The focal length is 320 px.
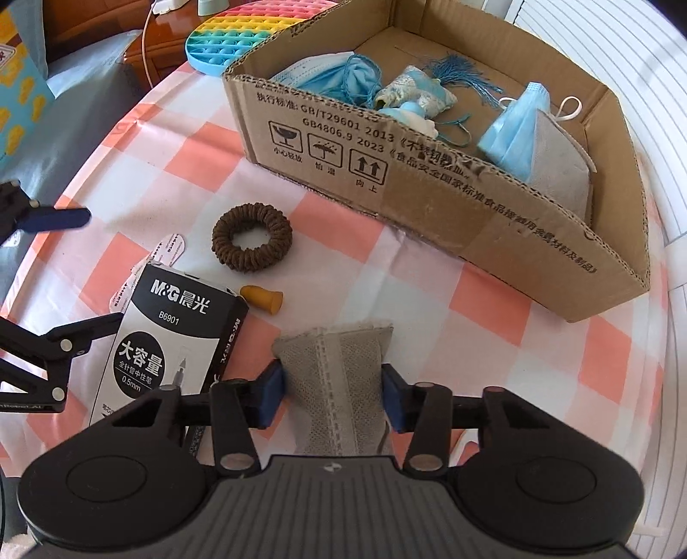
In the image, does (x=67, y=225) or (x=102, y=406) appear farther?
(x=67, y=225)

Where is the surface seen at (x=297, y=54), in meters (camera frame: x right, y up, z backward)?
(-0.023, 0.162, -0.170)

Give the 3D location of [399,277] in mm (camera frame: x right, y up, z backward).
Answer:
(40, 10, -185)

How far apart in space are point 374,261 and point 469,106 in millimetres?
167

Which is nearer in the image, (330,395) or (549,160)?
(330,395)

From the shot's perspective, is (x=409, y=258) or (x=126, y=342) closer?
(x=126, y=342)

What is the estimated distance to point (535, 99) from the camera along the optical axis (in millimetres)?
161

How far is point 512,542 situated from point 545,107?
25.1cm

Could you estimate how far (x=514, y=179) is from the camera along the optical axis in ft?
0.371

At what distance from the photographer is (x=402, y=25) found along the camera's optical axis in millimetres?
248

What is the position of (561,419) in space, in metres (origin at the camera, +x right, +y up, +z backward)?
(0.152, -0.082, -0.160)

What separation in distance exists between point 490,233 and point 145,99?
324 millimetres

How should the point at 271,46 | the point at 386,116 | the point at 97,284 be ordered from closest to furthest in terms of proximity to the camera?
the point at 386,116 < the point at 271,46 < the point at 97,284

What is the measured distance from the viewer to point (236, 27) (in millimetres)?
254

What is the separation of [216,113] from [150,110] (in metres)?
0.073

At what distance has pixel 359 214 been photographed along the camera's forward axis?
197 millimetres

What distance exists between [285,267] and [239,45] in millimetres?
245

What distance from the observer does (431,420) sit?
0.072 meters

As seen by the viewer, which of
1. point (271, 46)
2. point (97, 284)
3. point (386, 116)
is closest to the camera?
point (386, 116)

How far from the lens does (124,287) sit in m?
0.180

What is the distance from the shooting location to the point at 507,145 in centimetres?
17.3

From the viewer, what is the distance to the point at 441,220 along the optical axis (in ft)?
0.532

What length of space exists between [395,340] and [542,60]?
0.317 meters
